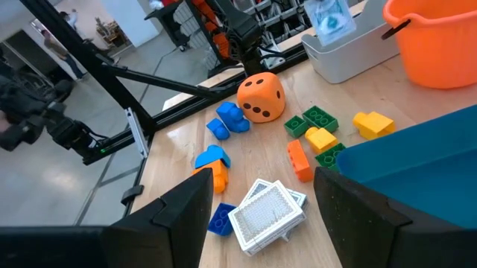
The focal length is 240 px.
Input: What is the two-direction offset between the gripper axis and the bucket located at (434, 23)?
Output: Right by 227 millimeters / up by 82 millimeters
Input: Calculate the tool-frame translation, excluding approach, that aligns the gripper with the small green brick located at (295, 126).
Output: Right by 92 millimeters / down by 83 millimeters
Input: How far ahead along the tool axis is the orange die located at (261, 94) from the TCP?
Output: Roughly 385 millimeters
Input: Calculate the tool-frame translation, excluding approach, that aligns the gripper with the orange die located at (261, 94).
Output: Right by 33 millimeters / down by 36 millimeters
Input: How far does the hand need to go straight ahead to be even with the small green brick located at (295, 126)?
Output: Roughly 323 millimeters
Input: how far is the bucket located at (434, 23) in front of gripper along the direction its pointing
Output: Roughly 224 millimeters
